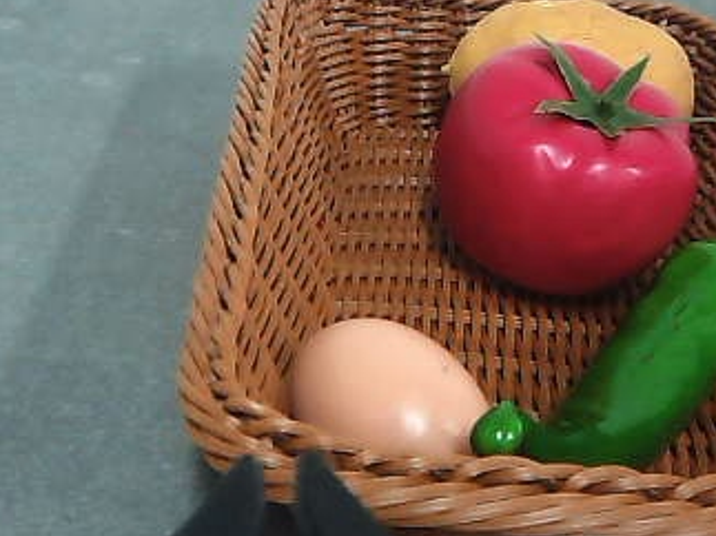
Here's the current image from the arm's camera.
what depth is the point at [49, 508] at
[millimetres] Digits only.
257
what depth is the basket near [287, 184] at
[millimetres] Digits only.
320
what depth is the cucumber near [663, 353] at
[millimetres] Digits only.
281
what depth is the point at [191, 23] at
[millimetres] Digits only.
538
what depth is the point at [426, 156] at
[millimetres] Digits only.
418
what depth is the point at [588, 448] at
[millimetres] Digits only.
252
